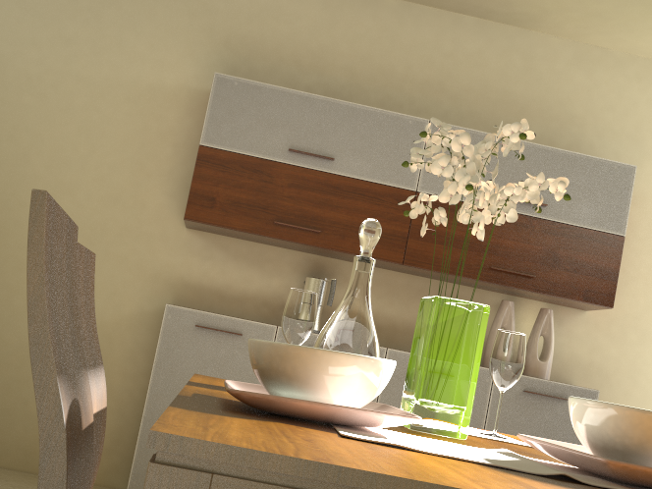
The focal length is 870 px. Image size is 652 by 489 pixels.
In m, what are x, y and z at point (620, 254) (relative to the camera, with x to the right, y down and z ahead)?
(1.57, 0.06, 4.70)

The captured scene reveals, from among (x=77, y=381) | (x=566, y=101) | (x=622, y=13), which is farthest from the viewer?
(x=566, y=101)

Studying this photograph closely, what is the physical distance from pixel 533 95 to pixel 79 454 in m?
4.40

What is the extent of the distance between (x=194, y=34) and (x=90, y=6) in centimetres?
59

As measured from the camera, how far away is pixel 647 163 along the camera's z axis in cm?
514

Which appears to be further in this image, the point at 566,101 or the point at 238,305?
the point at 566,101

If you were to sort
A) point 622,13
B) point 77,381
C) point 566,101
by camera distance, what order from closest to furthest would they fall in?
point 77,381, point 622,13, point 566,101

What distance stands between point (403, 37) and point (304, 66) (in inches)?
23.3

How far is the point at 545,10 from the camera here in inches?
191

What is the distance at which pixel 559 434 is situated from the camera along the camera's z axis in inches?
179

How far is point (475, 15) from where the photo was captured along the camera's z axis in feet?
16.7

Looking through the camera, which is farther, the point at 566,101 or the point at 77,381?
the point at 566,101

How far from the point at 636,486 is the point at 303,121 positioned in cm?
352

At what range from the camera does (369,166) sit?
4.59 metres

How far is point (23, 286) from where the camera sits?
183 inches

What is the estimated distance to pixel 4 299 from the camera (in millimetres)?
4617

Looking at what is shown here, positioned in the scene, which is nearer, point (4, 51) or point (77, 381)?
point (77, 381)

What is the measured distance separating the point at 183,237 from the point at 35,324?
3781 mm

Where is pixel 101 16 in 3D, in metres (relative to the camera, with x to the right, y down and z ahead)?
(-1.24, -1.26, 4.85)

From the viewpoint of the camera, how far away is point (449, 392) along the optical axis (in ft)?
5.20

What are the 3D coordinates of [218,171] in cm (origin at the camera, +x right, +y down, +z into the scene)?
(-55, -38, 449)

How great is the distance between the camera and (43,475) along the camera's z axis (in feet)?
3.29

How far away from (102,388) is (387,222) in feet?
9.46
